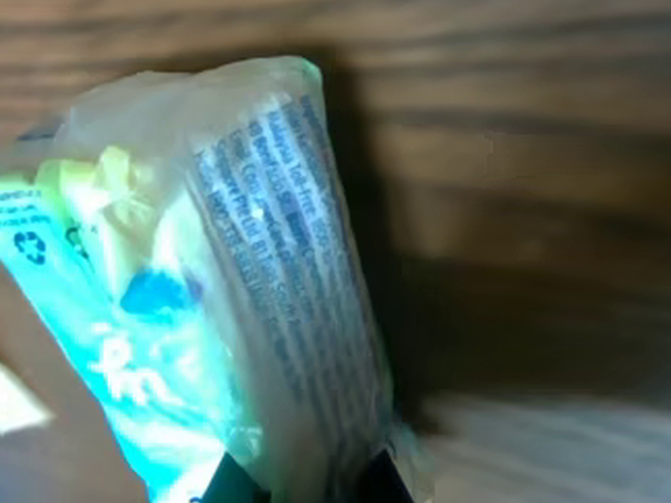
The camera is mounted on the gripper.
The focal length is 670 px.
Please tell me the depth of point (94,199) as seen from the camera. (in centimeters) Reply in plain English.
Estimated at 6.5 centimeters.
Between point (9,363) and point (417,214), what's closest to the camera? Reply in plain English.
Point (417,214) sits closer.
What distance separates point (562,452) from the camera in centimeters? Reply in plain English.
It's 9.0 centimeters away.
